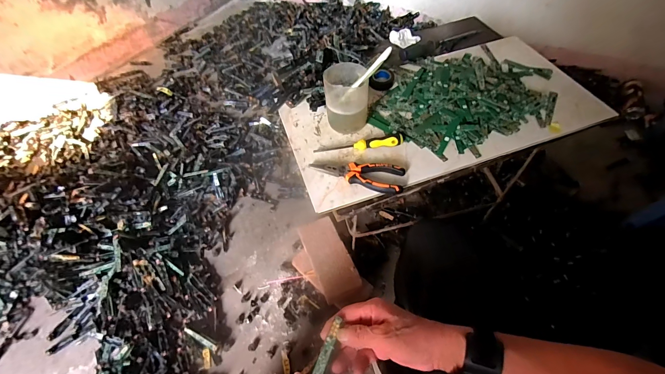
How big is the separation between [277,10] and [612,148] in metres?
1.46

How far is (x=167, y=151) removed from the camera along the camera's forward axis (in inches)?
41.44

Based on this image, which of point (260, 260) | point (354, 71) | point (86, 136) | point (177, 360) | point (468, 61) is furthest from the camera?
point (86, 136)

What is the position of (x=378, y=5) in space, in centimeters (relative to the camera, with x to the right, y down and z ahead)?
(20.7, -81.3, 137.1)

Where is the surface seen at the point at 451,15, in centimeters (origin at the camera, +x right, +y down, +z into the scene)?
(48.3, -69.5, 123.7)

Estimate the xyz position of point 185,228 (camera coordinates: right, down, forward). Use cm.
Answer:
(-44.1, 12.5, 91.5)

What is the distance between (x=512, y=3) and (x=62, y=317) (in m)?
1.71

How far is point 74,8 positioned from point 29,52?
22.2 centimetres

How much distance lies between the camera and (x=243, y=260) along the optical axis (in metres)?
0.88

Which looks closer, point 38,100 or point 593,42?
point 593,42

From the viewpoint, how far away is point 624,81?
1038 millimetres

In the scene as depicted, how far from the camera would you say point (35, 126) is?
112.1 centimetres

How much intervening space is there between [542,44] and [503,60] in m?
0.68

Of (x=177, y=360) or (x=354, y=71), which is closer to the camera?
(x=354, y=71)

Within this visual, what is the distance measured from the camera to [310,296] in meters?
0.81

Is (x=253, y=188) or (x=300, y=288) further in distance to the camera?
(x=253, y=188)

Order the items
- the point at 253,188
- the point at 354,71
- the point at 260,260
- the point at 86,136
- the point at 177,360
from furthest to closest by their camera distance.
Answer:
the point at 86,136
the point at 253,188
the point at 260,260
the point at 177,360
the point at 354,71

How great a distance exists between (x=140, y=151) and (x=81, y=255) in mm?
384

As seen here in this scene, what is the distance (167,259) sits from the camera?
0.84 meters

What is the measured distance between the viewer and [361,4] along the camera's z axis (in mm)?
1404

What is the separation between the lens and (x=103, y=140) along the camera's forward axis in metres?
1.11

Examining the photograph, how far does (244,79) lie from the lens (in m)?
1.26

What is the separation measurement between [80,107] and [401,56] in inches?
49.67
